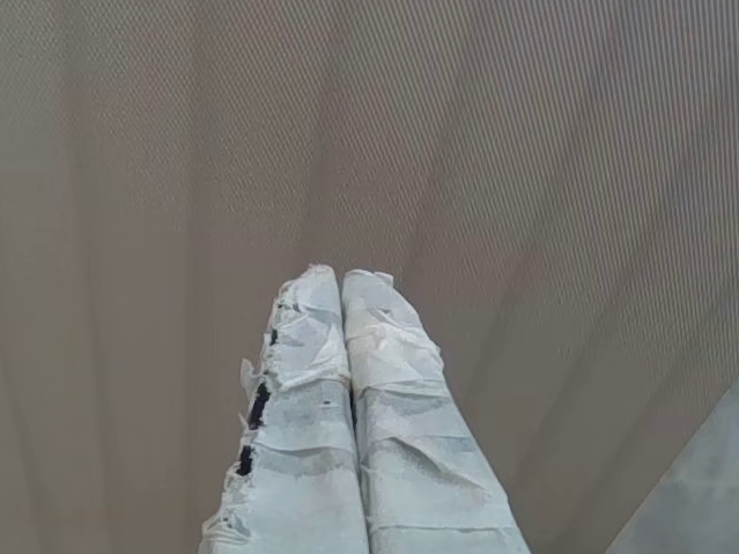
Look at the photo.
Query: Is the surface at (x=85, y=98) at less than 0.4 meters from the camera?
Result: yes
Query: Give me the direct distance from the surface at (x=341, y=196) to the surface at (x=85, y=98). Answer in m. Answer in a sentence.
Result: I get 0.10 meters.
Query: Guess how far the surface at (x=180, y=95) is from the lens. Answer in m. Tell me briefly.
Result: About 0.27 meters.
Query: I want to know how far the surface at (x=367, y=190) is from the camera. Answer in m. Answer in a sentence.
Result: It's roughly 0.30 meters from the lens.
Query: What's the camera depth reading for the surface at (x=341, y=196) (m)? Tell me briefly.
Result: Approximately 0.30 meters.
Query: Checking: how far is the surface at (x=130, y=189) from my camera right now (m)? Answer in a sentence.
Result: It's 0.29 meters away.
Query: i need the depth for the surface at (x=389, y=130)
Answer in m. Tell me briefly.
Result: Somewhere near 0.29 meters.
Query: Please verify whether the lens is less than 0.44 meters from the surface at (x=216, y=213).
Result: yes
